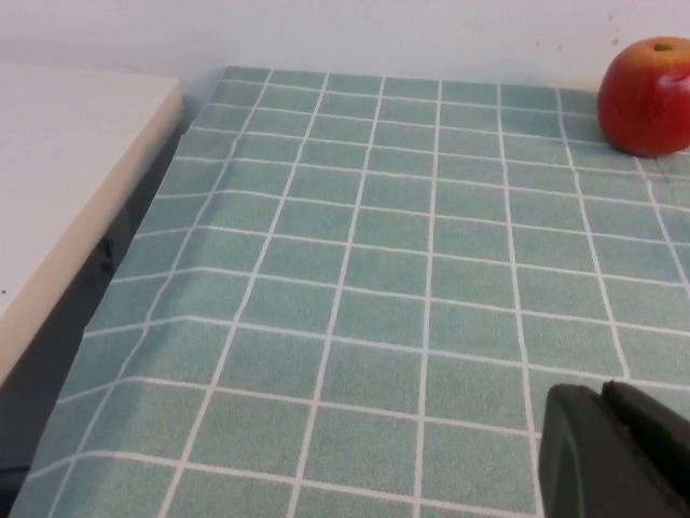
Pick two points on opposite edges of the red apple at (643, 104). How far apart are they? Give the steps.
True size ≈ 8.6 cm
Edge pixels: (643, 40), (643, 155)
Size in the image = 155 - 40 = 115 px
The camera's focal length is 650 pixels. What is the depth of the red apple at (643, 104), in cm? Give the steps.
Distance from the camera = focal length × true size / size in the image = 650 × 8.6 / 115 = 48.6 cm
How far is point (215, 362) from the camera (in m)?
0.33
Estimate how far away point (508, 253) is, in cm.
41.5
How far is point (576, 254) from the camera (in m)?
0.42
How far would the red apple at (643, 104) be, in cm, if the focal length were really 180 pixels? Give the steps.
Distance from the camera = focal length × true size / size in the image = 180 × 8.6 / 115 = 13.5 cm
